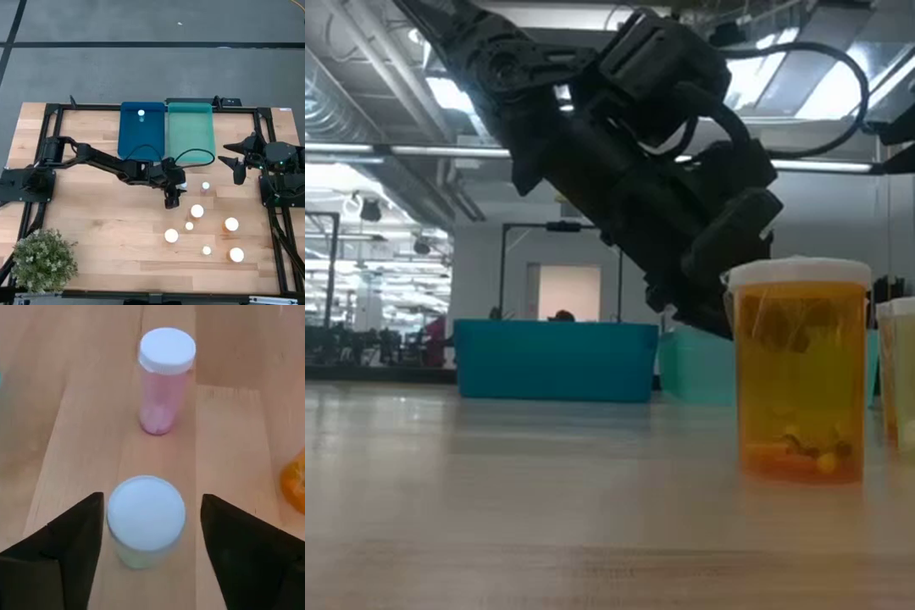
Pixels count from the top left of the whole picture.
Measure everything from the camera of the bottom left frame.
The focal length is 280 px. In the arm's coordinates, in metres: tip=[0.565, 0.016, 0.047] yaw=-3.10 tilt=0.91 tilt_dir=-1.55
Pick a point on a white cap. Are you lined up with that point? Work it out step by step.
White cap: at (147, 520)
Going straight down, the gripper lands at: (154, 508)
Error right in the image ~ -0.004 m
Error up in the image ~ -0.011 m
Image right, in the arm's axes = (cos(yaw), sin(yaw)) = (cos(-3.10), sin(-3.10)) = (-0.999, -0.042)
Image up, in the arm's axes = (-sin(yaw), cos(yaw)) = (0.042, -0.999)
Move = error right * image right + error up * image up = -0.004 * (-0.999, -0.042) + (-0.011) * (0.042, -0.999) = (0.004, 0.011) m
New position = tip + move = (0.565, 0.016) + (0.004, 0.011) = (0.569, 0.027) m
Distance to move = sqrt(0.004**2 + 0.011**2) = 0.012 m
Lined up (within 0.02 m)? 0.012 < 0.02, so yes
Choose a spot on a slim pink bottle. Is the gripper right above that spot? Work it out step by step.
Slim pink bottle: at (164, 380)
Going straight down, the gripper lands at: (154, 508)
Error right in the image ~ 0.008 m
Error up in the image ~ 0.064 m
Image right, in the arm's axes = (cos(yaw), sin(yaw)) = (cos(-3.10), sin(-3.10)) = (-0.999, -0.042)
Image up, in the arm's axes = (-sin(yaw), cos(yaw)) = (0.042, -0.999)
Move = error right * image right + error up * image up = 0.008 * (-0.999, -0.042) + 0.064 * (0.042, -0.999) = (-0.005, -0.064) m
New position = tip + move = (0.565, 0.016) + (-0.005, -0.064) = (0.560, -0.048) m
Distance to move = sqrt((-0.005)**2 + (-0.064)**2) = 0.064 m
Lined up (within 0.02 m)? 0.064 >= 0.02, so no
